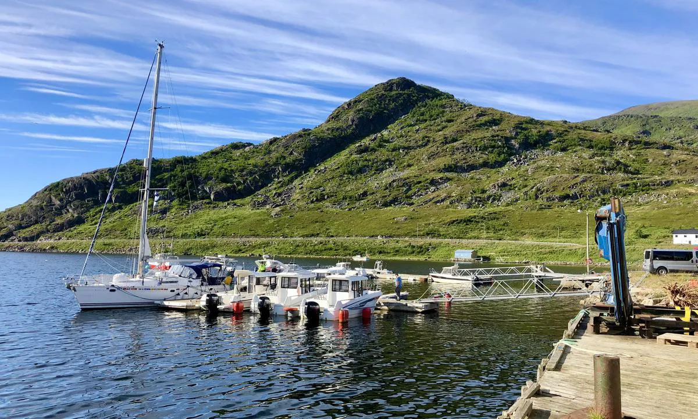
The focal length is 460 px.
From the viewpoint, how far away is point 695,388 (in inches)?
674

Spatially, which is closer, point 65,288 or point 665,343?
point 665,343

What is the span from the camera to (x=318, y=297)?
47.8 m

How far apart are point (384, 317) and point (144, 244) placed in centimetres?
3105

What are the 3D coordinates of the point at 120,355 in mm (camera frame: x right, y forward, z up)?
(-15327, 30891, -9796)

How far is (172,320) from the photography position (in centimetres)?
4512

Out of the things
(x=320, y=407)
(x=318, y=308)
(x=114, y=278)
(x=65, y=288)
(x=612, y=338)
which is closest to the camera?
(x=320, y=407)

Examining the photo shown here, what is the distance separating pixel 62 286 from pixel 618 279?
76.3 m

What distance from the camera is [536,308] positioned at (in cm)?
5216

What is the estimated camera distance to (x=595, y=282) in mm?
63781

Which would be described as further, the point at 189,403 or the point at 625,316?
the point at 625,316

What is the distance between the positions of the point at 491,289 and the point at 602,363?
6188cm

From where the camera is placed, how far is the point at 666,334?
82.7 ft

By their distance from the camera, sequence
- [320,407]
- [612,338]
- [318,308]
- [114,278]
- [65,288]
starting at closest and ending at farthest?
[320,407] < [612,338] < [318,308] < [114,278] < [65,288]

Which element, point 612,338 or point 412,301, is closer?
point 612,338

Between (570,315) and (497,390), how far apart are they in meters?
27.2

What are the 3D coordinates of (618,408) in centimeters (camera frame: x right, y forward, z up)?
(757, 1296, -560)

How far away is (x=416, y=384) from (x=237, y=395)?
9214mm

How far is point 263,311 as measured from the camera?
152ft

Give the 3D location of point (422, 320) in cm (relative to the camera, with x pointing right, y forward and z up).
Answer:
(712, 4462, -1078)

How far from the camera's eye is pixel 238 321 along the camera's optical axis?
44.9 m

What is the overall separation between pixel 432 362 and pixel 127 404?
1720 cm

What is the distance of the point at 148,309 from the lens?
51062 mm
